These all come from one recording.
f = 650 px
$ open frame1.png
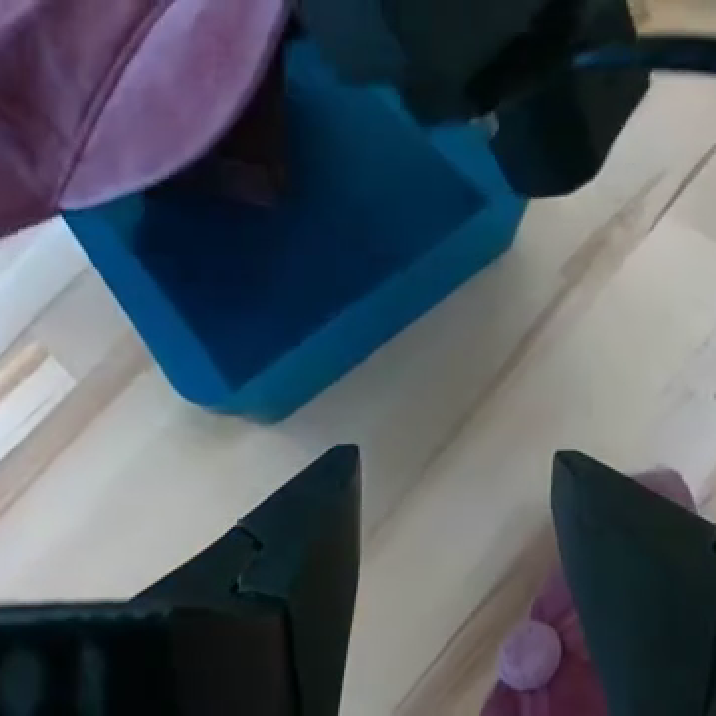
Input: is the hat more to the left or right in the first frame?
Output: Left
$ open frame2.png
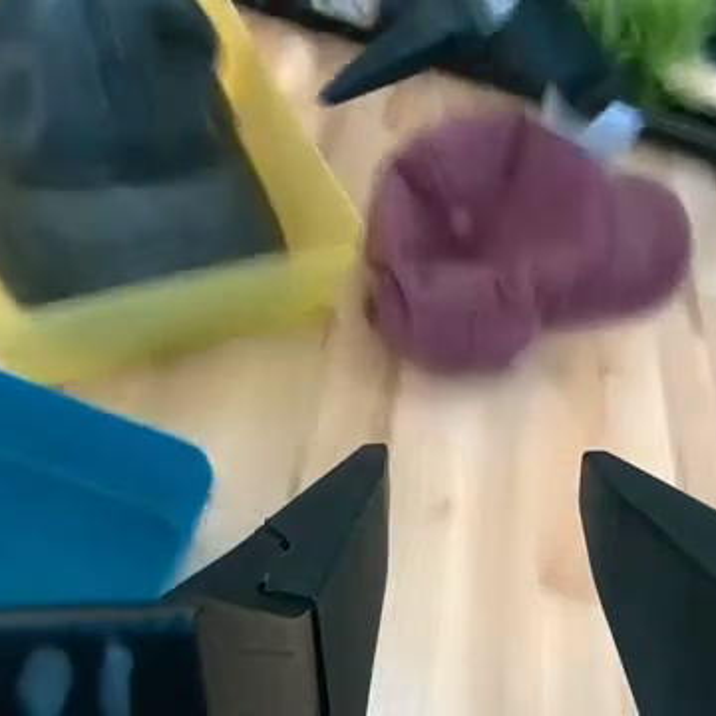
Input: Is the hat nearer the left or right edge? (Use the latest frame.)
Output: Right
